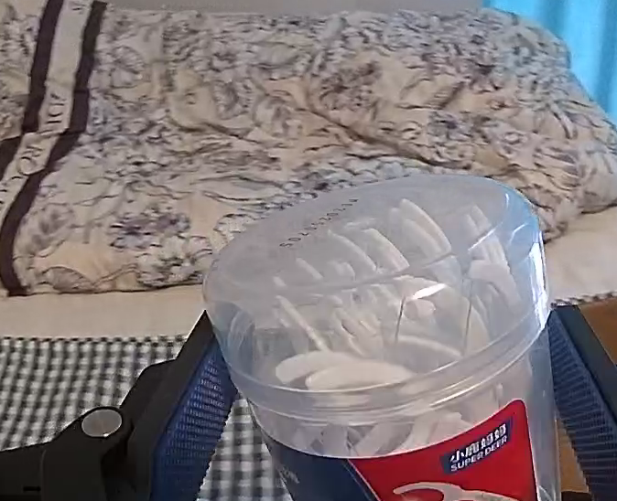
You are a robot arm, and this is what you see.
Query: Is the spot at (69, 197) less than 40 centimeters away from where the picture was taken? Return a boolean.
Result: false
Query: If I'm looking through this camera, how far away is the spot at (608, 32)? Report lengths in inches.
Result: The spot at (608, 32) sits about 56.9 inches away.
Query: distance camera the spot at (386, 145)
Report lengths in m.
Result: Close to 0.856 meters.
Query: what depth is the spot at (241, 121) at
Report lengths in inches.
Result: It's roughly 37.4 inches from the lens.
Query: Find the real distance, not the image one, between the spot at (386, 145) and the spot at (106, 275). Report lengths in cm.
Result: About 45.8 centimeters apart.
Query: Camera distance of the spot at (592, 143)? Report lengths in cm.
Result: The depth is 77.1 centimeters.
